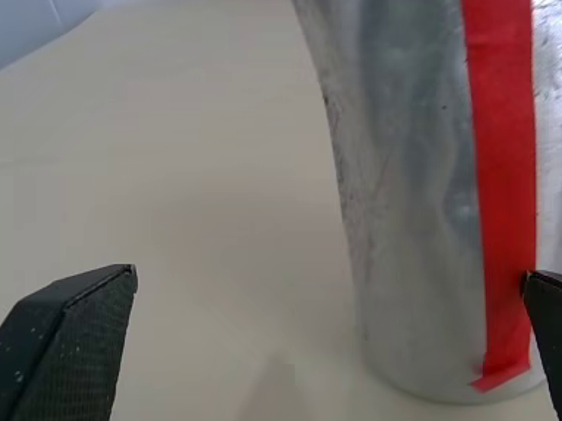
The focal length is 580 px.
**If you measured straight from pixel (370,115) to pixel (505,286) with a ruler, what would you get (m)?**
Around 0.042 m, point to point.

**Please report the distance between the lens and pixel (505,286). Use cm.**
The camera is 10.8 cm from pixel (505,286).

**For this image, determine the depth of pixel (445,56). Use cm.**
I'd estimate 9.1 cm.

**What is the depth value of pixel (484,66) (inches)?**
The camera is 3.6 in from pixel (484,66).

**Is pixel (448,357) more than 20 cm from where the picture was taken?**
No

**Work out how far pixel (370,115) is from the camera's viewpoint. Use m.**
Roughly 0.102 m from the viewpoint.

